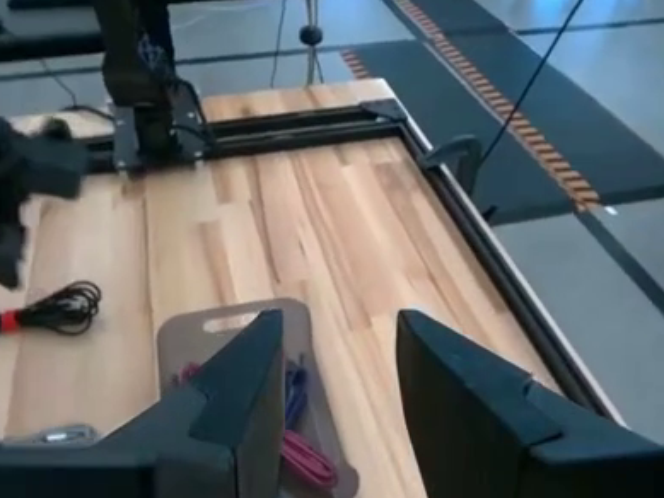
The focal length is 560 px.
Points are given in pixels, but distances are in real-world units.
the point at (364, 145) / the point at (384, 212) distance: 16 cm
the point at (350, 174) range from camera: 80 cm
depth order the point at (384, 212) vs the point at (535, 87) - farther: the point at (535, 87)
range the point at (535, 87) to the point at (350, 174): 235 cm
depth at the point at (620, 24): 345 cm
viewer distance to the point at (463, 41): 315 cm
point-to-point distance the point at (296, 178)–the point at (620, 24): 346 cm
